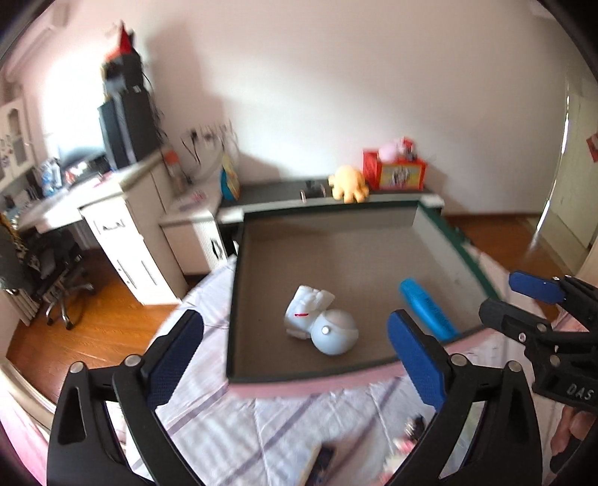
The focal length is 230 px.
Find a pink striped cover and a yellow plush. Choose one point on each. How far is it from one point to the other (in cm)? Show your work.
Pink striped cover: at (239, 422), depth ~ 15.8 cm
Yellow plush: at (349, 183), depth ~ 105.2 cm
Difference across the image ~ 55.7 cm
Depth difference = 105.2 - 15.8 = 89.4 cm
Straight-line distance = sqrt(difference across the image**2 + depth difference**2) = sqrt(55.7**2 + 89.4**2) = 105.3 cm
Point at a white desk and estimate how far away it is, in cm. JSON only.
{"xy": [123, 224], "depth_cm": 78.4}
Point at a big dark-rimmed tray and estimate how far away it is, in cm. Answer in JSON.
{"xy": [329, 239], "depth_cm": 34.8}
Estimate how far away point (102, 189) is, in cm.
68.7
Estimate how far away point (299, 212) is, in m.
0.333
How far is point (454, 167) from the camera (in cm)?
130.8
